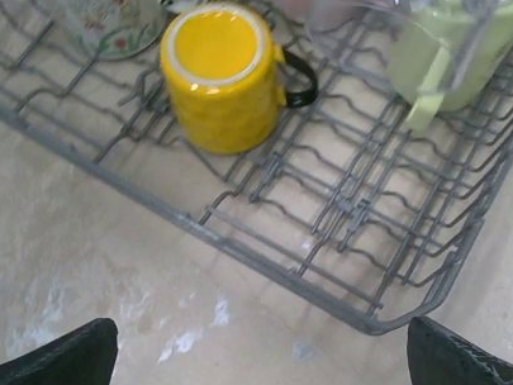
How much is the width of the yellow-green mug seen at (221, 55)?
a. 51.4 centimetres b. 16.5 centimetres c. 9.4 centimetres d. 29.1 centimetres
c. 9.4 centimetres
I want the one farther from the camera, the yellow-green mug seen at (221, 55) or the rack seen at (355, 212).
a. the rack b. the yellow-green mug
a. the rack
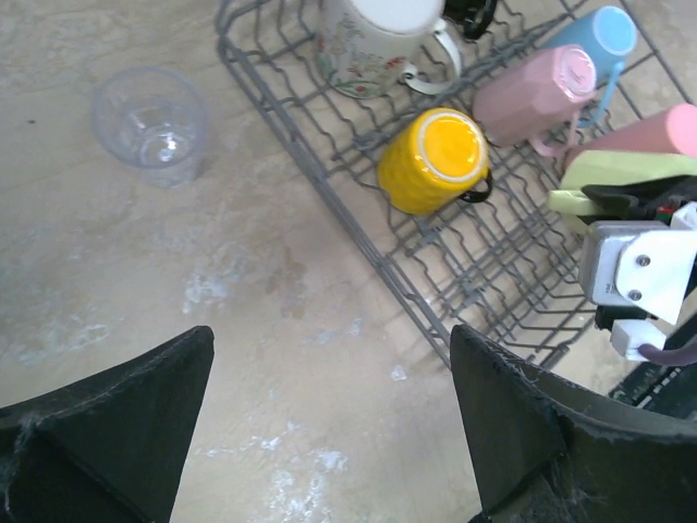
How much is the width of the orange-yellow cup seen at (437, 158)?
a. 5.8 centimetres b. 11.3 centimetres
b. 11.3 centimetres
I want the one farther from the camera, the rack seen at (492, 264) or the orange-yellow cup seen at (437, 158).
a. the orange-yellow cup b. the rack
b. the rack
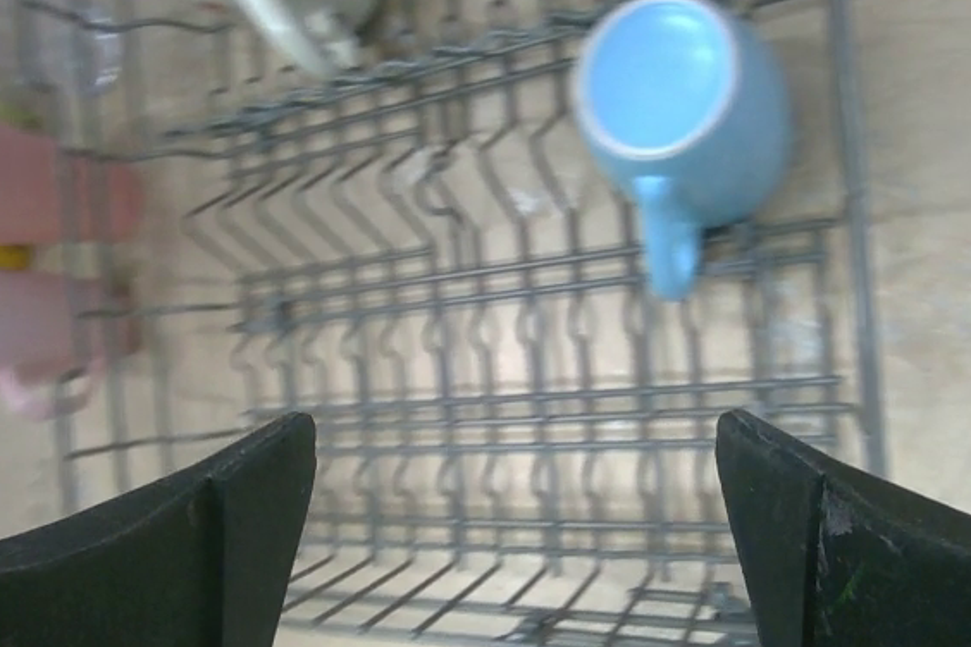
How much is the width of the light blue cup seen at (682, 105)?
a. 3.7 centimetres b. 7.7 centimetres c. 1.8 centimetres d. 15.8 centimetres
b. 7.7 centimetres
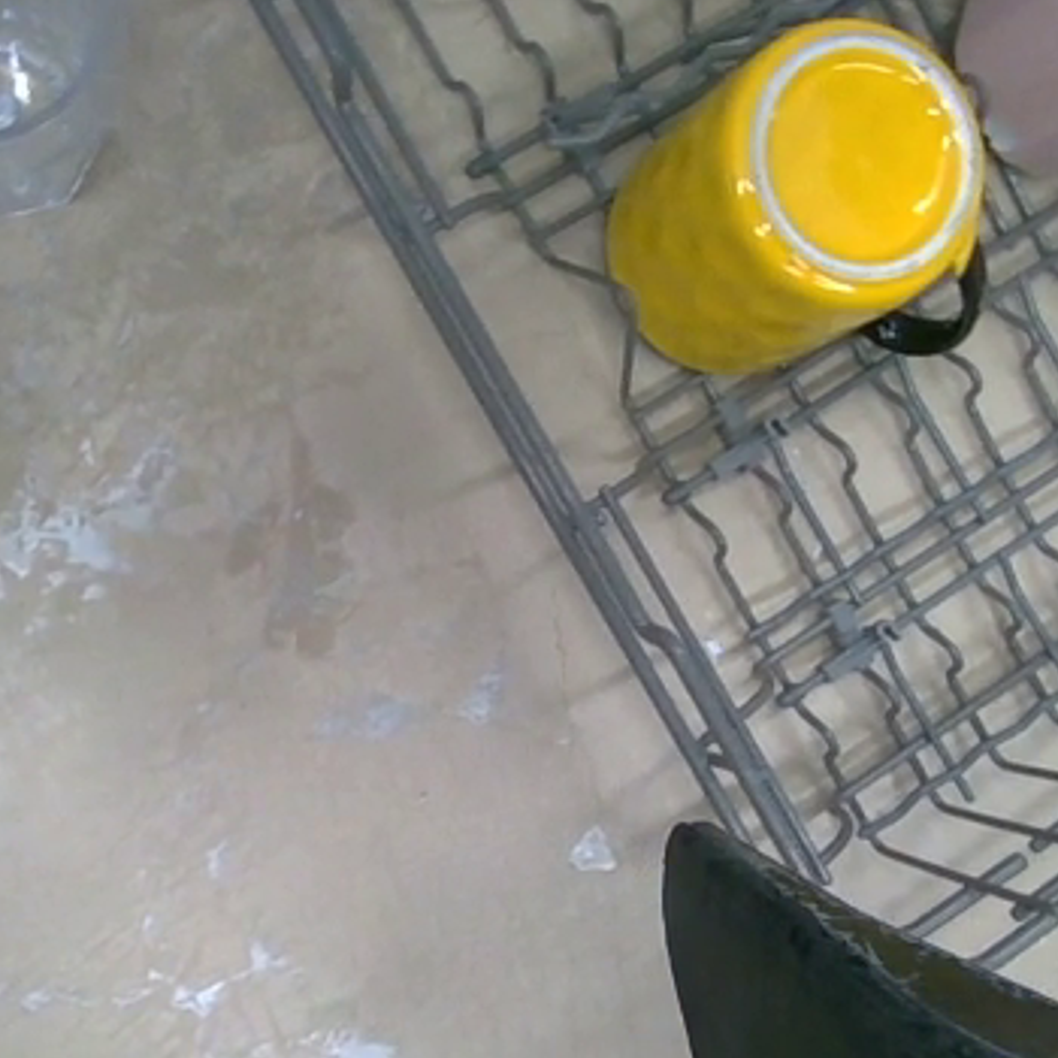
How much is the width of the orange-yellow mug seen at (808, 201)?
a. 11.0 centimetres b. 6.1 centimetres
a. 11.0 centimetres
